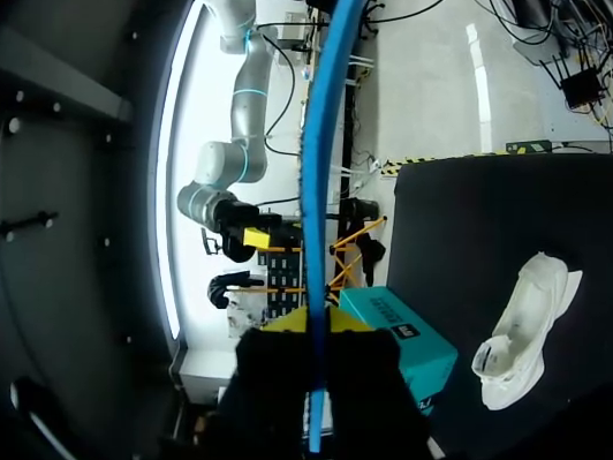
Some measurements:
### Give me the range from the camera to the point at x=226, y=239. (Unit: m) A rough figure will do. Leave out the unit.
0.43

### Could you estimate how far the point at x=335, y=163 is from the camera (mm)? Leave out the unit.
3251

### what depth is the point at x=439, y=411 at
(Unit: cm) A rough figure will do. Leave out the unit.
41

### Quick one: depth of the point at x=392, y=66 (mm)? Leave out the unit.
1960

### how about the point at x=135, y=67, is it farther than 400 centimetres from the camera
No

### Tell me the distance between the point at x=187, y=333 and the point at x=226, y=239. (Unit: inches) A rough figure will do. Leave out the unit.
144

